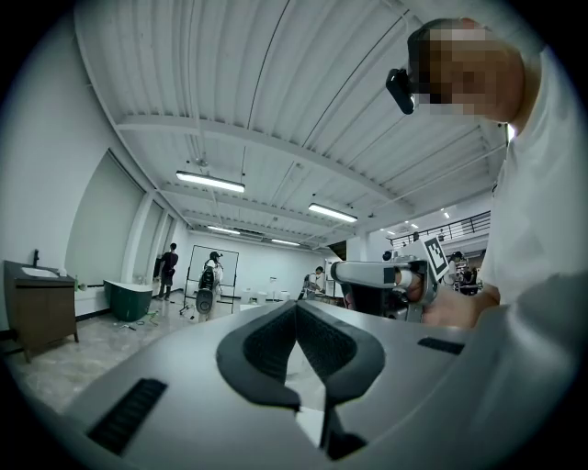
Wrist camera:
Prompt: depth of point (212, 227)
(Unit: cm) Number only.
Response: 460.5

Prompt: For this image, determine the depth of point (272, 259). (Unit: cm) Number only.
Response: 514.9

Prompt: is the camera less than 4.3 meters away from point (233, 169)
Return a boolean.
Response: True

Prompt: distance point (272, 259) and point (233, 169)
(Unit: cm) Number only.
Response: 359.5

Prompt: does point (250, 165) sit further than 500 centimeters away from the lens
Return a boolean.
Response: False

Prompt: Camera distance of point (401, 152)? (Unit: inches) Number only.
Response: 60.7

